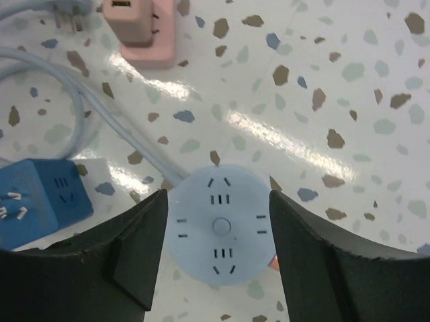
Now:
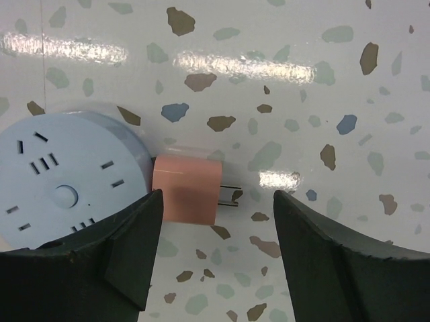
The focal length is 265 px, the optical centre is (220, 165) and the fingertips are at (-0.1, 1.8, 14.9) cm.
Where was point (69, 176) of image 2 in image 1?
[231, 214]
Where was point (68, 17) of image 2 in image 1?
[265, 111]
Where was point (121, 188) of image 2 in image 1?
[262, 236]
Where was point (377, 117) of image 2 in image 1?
out of view
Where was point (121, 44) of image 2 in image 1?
[291, 139]
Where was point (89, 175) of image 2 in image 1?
[245, 219]
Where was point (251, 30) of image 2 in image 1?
[379, 162]
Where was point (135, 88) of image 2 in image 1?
[287, 169]
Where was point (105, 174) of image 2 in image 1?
[256, 222]
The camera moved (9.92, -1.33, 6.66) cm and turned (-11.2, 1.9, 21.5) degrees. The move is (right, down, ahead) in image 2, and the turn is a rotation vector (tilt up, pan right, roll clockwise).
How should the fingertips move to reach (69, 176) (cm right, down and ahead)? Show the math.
Match in image 1: (231, 214)
Lens distortion: small
Corrected for the turn = (231, 214) rotated by (11.2, -1.9, -21.5) degrees = (230, 157)
Parallax in x = 230 - 69 = 161 px
Pixels from centre = 230 - 220 = 10 px
Depth = (focal length * move right - pixels from centre * move ahead) / parallax = (265 * 9.92 - 10 * 6.66) / 161 = (2628.8 - 66.6) / 161 = 2562.2 / 161 = 15.9 cm
Right of the camera = (x - centre x) * depth / focal length = (69 - 220) * 15.9 / 265 = -9.1 cm
Down from the camera = (y - centre y) * depth / focal length = (176 - 165) * 15.9 / 265 = 0.7 cm
From the fingertips = (right, down, depth) - fingertips = (-9.1, 0.7, 15.9) - (-0.1, 1.8, 14.9) = (-9.0, -1.1, 1.0) cm
Would closing now pinch that exact spot? no
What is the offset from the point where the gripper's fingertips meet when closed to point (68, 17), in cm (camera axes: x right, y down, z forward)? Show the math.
Match in image 1: (265, 111)
Lens distortion: small
Corrected for the turn = (265, 111) rotated by (11.2, -1.9, -21.5) degrees = (225, 43)
Parallax in x = 225 - 68 = 157 px
Pixels from centre = 225 - 220 = 5 px
Depth = (focal length * move right - pixels from centre * move ahead) / parallax = (265 * 9.92 - 5 * 6.66) / 157 = (2628.8 - 33.3) / 157 = 2595.5 / 157 = 16.5 cm
Right of the camera: about -9.5 cm
Down from the camera: about -9.3 cm
From the fingertips = (right, down, depth) - fingertips = (-9.5, -9.3, 16.5) - (-0.1, 1.8, 14.9) = (-9.4, -11.1, 1.6) cm
Would closing now pinch that exact spot? no
